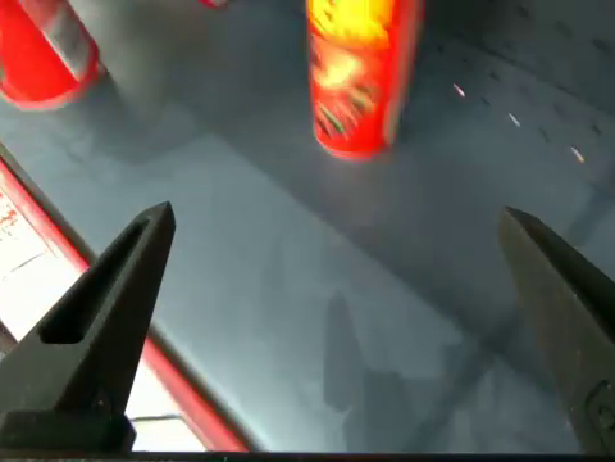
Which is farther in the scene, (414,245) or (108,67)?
(108,67)

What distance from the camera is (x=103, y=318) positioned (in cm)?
8.0

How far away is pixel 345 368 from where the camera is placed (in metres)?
0.255

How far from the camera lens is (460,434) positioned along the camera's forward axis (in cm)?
23.5

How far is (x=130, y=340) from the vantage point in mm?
91

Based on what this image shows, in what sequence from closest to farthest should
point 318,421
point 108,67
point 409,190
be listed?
point 318,421 < point 409,190 < point 108,67

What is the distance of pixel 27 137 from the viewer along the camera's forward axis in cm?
37.2

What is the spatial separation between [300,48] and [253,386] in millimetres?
314

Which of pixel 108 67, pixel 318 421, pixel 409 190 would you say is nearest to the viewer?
pixel 318 421

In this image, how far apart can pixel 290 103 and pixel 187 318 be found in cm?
20.3

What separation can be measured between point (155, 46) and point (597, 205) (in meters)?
0.426

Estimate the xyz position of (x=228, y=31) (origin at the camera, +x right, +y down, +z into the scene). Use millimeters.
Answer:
(-82, -207, 430)

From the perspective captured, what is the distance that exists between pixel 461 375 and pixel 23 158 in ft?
1.263

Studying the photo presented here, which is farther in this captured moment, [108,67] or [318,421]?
[108,67]

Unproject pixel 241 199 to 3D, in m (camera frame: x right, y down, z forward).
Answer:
(-0.050, -0.024, 0.319)

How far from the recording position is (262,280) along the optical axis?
0.941 feet

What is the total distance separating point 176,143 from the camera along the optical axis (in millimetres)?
354

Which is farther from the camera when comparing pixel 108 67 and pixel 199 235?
pixel 108 67

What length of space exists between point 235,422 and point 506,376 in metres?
0.164

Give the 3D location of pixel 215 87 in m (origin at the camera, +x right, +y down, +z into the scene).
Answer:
(-0.085, -0.132, 0.386)

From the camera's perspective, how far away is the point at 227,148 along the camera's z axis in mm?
346

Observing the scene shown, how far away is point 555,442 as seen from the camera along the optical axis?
0.756 feet

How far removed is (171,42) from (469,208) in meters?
0.337
